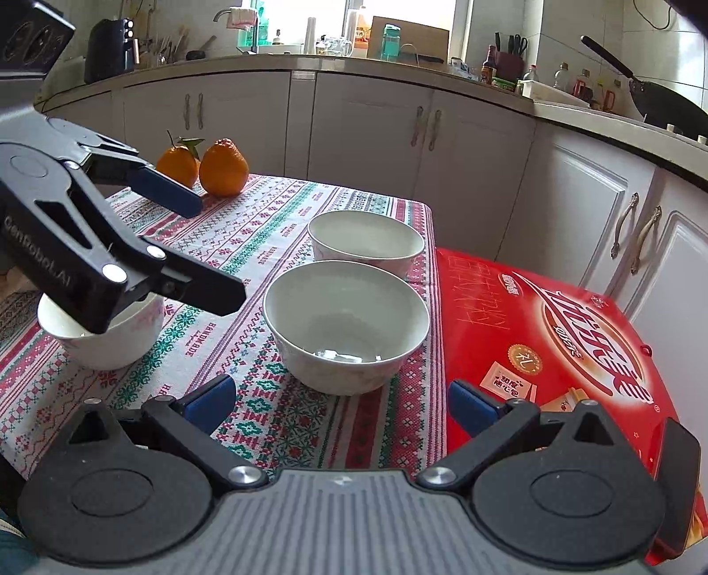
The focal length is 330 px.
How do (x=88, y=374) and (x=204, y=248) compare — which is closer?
(x=88, y=374)

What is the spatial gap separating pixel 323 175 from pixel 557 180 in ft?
2.530

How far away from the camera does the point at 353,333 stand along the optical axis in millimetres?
252

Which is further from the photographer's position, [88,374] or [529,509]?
[88,374]

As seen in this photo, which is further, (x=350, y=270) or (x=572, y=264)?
(x=572, y=264)

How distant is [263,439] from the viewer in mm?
183

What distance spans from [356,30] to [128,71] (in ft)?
3.390

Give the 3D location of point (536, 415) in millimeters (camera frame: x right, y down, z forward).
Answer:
(56, 32, 79)

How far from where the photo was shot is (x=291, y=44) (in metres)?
1.212

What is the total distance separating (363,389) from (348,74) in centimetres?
103.2

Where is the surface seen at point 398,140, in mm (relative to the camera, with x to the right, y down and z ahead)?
(187, -539, 990)

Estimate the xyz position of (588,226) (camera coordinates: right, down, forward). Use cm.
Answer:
(56.8, -17.7, 59.1)

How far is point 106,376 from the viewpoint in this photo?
19.4cm

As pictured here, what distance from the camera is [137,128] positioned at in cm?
102.1

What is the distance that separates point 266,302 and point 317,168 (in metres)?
1.003

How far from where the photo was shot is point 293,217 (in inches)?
17.36

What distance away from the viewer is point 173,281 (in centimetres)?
10.4

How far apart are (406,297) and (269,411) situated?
0.124 m

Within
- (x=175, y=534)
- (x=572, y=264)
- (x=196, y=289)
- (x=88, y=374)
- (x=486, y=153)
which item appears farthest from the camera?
(x=486, y=153)

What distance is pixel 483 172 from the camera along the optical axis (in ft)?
3.275

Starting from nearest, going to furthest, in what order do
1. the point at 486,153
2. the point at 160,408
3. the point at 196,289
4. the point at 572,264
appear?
1. the point at 160,408
2. the point at 196,289
3. the point at 572,264
4. the point at 486,153

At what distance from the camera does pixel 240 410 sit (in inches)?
7.73

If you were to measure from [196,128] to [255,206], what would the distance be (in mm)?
862
